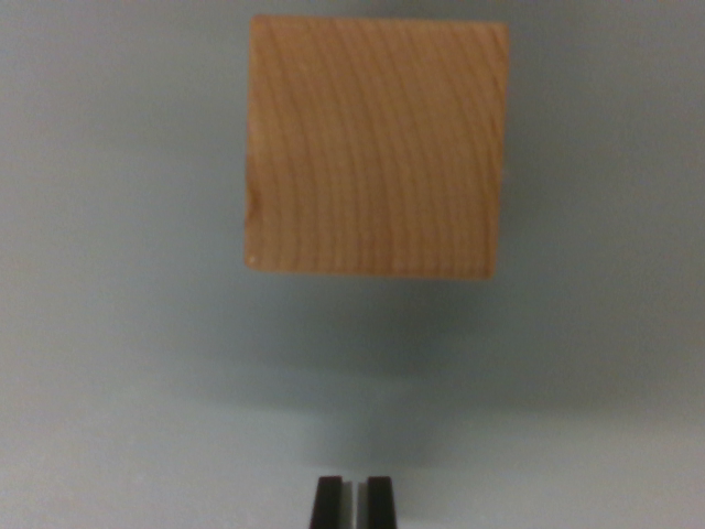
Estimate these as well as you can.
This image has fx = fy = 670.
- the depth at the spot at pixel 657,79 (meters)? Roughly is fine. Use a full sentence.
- Relative to the camera, the spot at pixel 657,79 sits at a depth of 0.16 m.
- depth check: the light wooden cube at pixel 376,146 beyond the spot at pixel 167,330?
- no
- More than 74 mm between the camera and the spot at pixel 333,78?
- yes
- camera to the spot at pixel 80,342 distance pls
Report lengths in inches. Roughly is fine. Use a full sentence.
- From the lens, the spot at pixel 80,342 is about 6 in away.
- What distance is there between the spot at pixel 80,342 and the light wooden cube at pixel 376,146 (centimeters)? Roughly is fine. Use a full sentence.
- Measured in 3D, the distance from the spot at pixel 80,342 to the light wooden cube at pixel 376,146 is 9 cm.
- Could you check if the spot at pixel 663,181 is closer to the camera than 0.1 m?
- no
